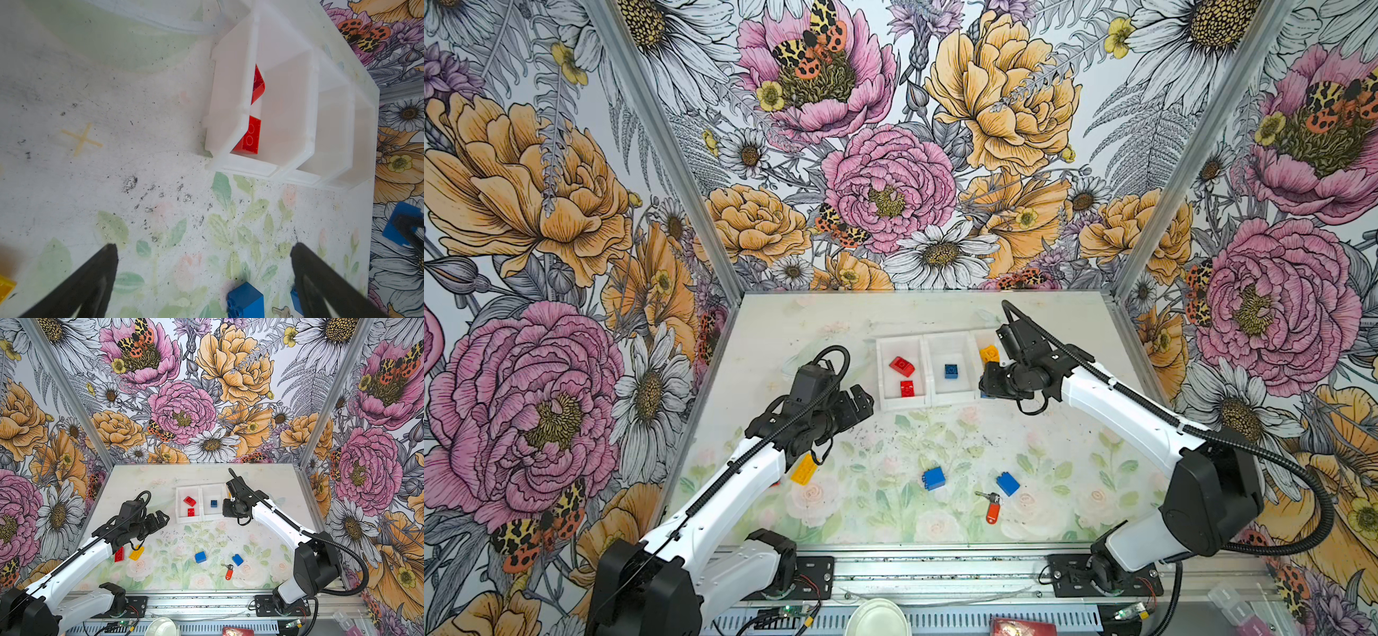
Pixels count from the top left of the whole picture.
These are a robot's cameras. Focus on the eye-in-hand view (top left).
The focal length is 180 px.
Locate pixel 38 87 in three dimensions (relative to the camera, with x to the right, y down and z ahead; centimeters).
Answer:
(-14.6, -5.7, 14.4)

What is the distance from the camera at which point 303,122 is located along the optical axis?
23.4 centimetres

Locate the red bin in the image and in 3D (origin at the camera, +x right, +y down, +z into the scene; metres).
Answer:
(228, 110), at (0.017, -0.049, 0.189)

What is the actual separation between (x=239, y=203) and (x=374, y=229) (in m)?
0.661

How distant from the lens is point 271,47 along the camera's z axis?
243mm

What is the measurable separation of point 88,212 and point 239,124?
161 millimetres

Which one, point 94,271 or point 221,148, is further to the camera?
point 221,148

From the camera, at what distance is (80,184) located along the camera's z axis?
0.161 m

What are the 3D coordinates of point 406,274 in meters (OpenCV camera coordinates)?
(0.586, 0.323, 0.567)

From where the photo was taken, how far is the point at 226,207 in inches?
10.13

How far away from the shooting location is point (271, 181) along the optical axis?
31.3cm

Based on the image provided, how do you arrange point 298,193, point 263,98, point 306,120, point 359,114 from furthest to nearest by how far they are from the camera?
1. point 359,114
2. point 298,193
3. point 263,98
4. point 306,120

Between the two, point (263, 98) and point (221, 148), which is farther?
point (263, 98)

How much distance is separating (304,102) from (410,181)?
65.4 cm

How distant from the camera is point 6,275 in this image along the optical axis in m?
0.135

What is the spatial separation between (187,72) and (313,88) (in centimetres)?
16.7

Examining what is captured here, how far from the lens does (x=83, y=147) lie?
6.38 inches

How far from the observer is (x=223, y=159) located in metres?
0.197
